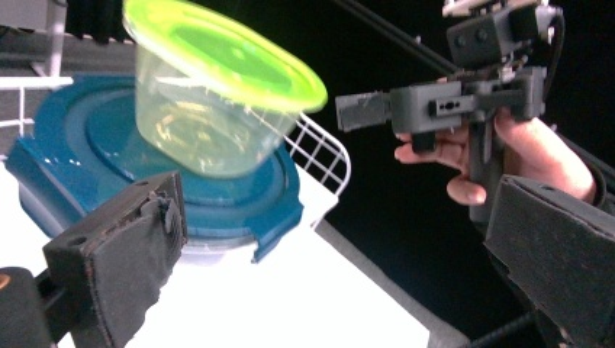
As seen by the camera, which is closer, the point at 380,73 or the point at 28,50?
the point at 380,73

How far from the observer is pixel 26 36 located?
1.626 m

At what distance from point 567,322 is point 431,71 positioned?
3.653ft

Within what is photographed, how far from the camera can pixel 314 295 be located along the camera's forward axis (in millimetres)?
495

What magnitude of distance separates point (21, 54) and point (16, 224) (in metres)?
1.676

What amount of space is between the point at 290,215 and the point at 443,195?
1118 millimetres

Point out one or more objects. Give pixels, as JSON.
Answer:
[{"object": "tub", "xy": [218, 102]}]

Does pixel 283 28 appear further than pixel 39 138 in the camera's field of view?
Yes

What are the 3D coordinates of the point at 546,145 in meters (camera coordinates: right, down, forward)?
(0.166, -0.020, 0.217)

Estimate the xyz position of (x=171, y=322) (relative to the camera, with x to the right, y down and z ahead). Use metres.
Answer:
(-0.152, 0.166, 0.349)

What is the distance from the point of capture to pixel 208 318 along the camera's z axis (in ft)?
1.224

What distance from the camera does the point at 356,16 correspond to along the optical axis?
3.669ft

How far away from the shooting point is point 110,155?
15.4cm

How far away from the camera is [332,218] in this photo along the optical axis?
146.4 cm

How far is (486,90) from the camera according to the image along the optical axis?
0.181 m

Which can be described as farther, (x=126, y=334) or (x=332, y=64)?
(x=332, y=64)

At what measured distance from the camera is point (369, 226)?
1.379 meters

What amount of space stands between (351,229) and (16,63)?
1.743 metres
